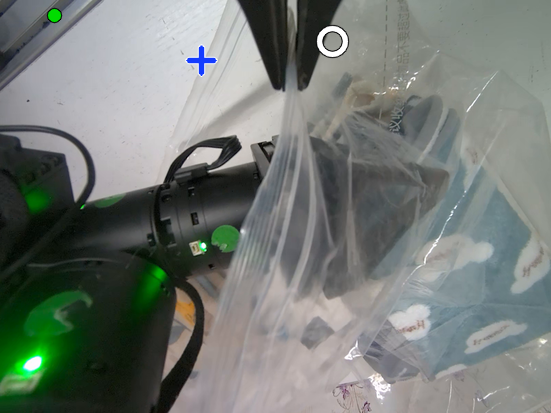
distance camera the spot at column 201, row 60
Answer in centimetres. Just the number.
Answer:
26.4
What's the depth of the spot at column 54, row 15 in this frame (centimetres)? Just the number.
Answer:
26.6
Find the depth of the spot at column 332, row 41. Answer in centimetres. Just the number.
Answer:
23.4
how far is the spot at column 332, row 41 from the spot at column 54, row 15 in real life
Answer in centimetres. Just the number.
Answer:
30.1
